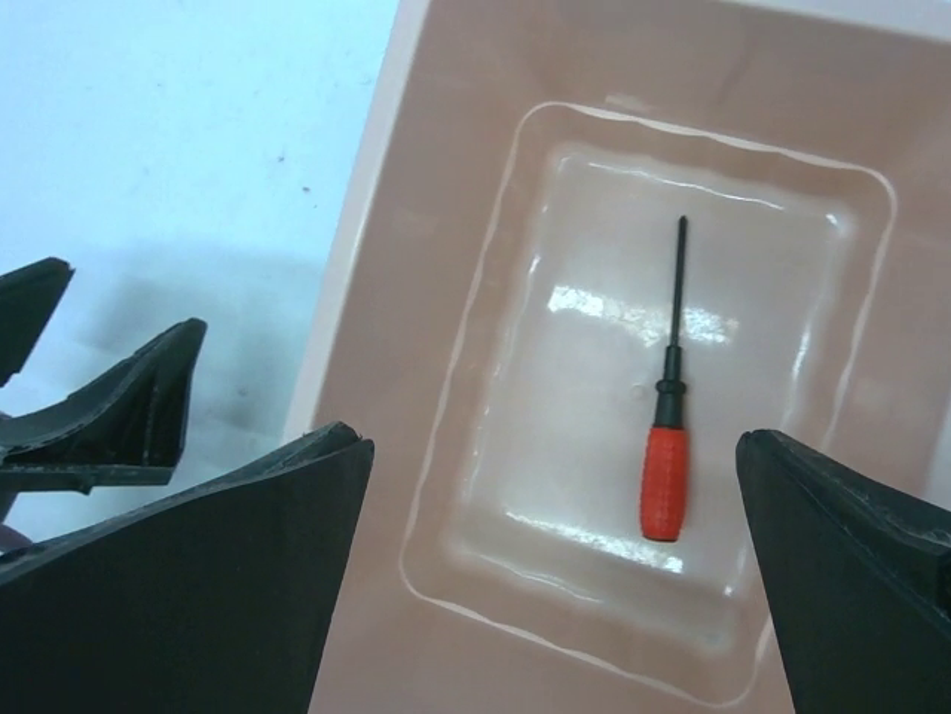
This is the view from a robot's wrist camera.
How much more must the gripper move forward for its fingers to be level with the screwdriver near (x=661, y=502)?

6.9 cm.

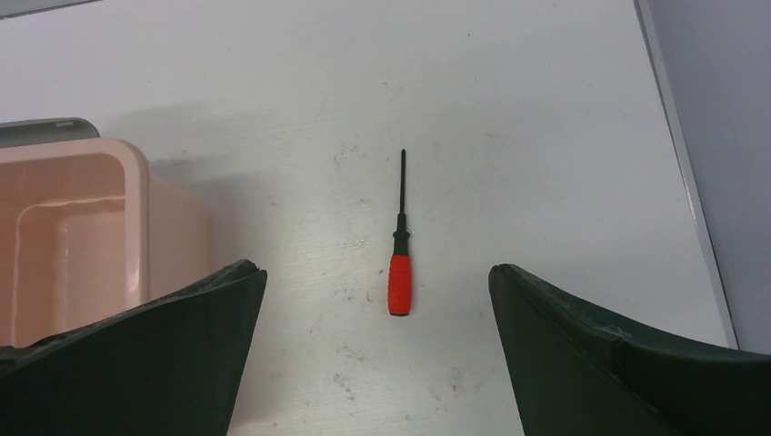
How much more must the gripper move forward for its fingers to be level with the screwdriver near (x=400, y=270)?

12.1 cm.

